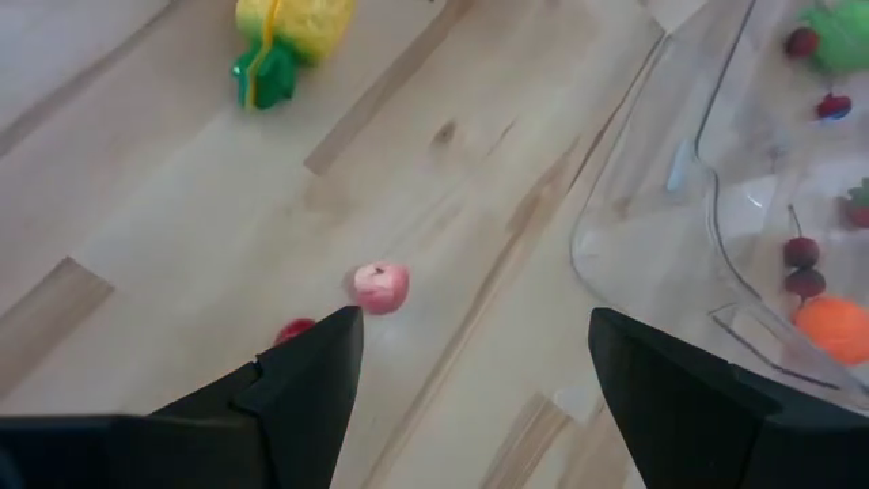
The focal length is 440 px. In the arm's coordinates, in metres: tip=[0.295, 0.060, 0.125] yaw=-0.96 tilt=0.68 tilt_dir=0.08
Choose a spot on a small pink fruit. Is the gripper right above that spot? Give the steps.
Small pink fruit: at (383, 284)
Where the gripper would land: (366, 336)
Error right in the image ≈ 0.003 m
Error up in the image ≈ 0.024 m
Image right, in the arm's axes = (cos(yaw), sin(yaw)) = (cos(-0.96), sin(-0.96)) = (0.574, -0.819)
Image up, in the arm's axes = (-sin(yaw), cos(yaw)) = (0.819, 0.574)
Move = error right × image right + error up × image up = 0.003 × (0.574, -0.819) + 0.024 × (0.819, 0.574) = (0.021, 0.011) m
Goal = tip + move = (0.295, 0.060) + (0.021, 0.011) = (0.316, 0.071) m
Length of the move = √(0.021² + 0.011²) = 0.024 m
Lined up (within 0.02 m)? 0.024 ≥ 0.02, so no
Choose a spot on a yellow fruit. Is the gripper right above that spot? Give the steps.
Yellow fruit: at (293, 27)
Where the gripper would land: (366, 336)
Error right in the image ≈ -0.047 m
Error up in the image ≈ 0.132 m
Image right, in the arm's axes = (cos(yaw), sin(yaw)) = (cos(-0.96), sin(-0.96)) = (0.574, -0.819)
Image up, in the arm's axes = (-sin(yaw), cos(yaw)) = (0.819, 0.574)
Move = error right × image right + error up × image up = -0.047 × (0.574, -0.819) + 0.132 × (0.819, 0.574) = (0.081, 0.114) m
Goal = tip + move = (0.295, 0.060) + (0.081, 0.114) = (0.376, 0.174) m
Length of the move = √(0.081² + 0.114²) = 0.140 m
Lined up (within 0.02 m)? 0.140 ≥ 0.02, so no
